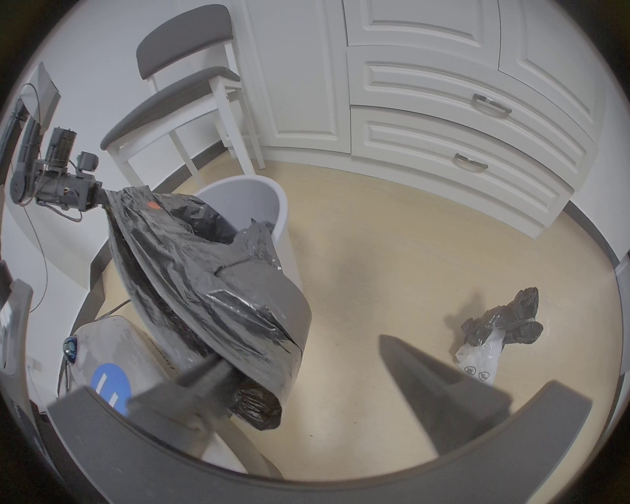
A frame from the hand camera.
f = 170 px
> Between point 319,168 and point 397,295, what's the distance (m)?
0.599 metres
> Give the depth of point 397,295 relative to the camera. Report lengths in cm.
35.1 centimetres
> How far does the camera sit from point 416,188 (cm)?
54.9 centimetres
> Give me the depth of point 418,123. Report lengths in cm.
36.8 centimetres
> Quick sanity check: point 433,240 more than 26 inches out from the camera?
no
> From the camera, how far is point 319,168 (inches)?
27.4 inches
